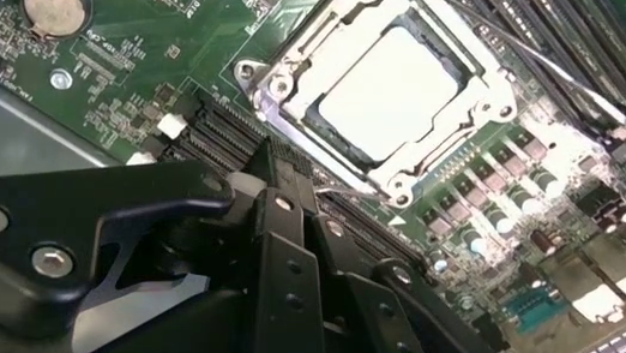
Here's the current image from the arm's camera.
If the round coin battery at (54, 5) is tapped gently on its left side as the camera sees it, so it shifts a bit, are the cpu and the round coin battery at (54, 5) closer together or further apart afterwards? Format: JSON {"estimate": "closer together"}
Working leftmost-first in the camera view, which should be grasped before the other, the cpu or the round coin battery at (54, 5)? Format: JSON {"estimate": "the round coin battery"}
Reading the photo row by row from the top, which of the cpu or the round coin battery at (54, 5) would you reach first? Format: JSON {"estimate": "the round coin battery"}
